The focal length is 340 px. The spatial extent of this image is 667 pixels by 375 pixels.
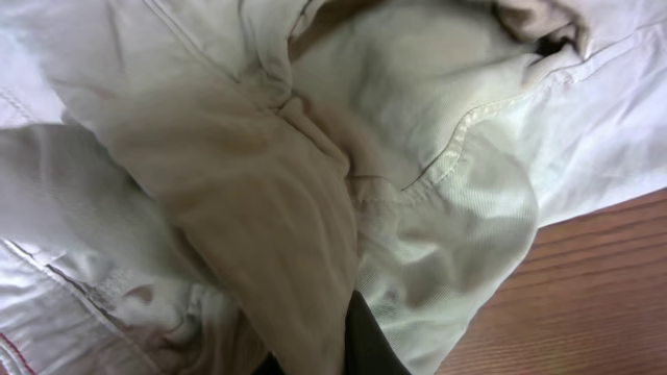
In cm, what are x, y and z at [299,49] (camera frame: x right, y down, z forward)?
(-1.4, -6.3, 15.5)

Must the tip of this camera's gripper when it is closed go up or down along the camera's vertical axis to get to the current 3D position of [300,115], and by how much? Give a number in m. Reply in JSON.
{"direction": "up", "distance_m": 0.068}

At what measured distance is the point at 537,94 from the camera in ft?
0.54

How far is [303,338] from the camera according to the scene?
0.07m

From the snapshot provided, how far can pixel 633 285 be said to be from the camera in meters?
0.21

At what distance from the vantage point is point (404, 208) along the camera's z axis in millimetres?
172

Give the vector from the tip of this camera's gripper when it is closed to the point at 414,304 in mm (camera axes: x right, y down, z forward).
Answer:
(46, 29, 88)

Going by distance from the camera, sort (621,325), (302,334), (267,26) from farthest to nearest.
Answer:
(621,325), (267,26), (302,334)

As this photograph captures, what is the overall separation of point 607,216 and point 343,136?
165mm

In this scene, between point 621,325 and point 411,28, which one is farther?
point 621,325

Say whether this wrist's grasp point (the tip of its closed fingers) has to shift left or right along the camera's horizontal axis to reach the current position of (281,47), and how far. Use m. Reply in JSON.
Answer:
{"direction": "left", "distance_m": 0.021}

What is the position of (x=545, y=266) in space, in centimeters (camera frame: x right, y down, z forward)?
(13.2, 4.9, 20.5)

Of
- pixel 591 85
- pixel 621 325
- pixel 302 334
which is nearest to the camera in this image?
pixel 302 334

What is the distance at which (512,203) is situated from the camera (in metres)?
0.17

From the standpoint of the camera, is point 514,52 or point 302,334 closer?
point 302,334

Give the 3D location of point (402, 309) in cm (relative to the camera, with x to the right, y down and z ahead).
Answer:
(3.9, 6.7, 18.2)

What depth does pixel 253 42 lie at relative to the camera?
14.9 centimetres

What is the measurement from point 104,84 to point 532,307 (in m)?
0.27

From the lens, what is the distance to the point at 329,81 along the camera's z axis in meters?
0.16

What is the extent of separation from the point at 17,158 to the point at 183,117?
0.09 meters

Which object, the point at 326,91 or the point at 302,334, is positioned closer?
the point at 302,334

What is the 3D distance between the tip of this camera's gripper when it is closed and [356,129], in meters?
0.09

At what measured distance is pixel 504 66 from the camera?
15.9cm

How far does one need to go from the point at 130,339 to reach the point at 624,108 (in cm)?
29.7

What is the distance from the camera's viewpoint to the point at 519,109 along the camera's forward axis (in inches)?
6.57

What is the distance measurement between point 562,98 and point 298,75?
131mm

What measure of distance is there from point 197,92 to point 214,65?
0.01 metres
